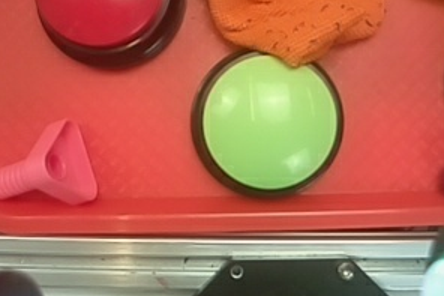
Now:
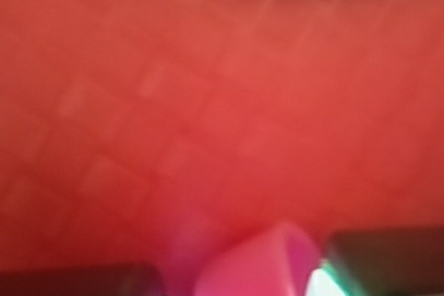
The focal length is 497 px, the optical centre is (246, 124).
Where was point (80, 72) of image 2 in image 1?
[40, 80]
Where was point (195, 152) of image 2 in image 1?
[61, 105]
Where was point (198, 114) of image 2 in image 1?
[63, 96]
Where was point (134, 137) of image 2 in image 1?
[48, 98]
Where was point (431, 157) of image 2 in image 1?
[117, 119]
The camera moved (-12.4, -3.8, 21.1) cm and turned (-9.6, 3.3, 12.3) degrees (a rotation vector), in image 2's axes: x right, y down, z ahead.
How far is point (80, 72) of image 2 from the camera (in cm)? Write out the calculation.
Same point in image 1: (40, 80)
Lens distortion: small
Corrected for the turn = (40, 80) rotated by (9.6, -3.3, -12.3) degrees = (-13, 43)
Disparity in x = -13 - 80 = -93 px
Pixels from centre = -13 - 246 = -259 px
Depth = (focal length · move right - pixels from centre · move ahead) / disparity = (497 · (-12.4) - (-259) · 21.1) / (-93) = (-6162.8 - (-5464.9)) / (-93) = -697.9 / (-93) = 7.5 cm
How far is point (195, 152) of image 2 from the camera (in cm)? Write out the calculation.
Same point in image 1: (61, 105)
Lens distortion: small
Corrected for the turn = (61, 105) rotated by (9.6, -3.3, -12.3) degrees = (16, 64)
Disparity in x = 16 - 195 = -179 px
Pixels from centre = 16 - 246 = -230 px
Depth = (focal length · move right - pixels from centre · move ahead) / disparity = (497 · (-12.4) - (-230) · 21.1) / (-179) = (-6162.8 - (-4853)) / (-179) = -1309.8 / (-179) = 7.3 cm
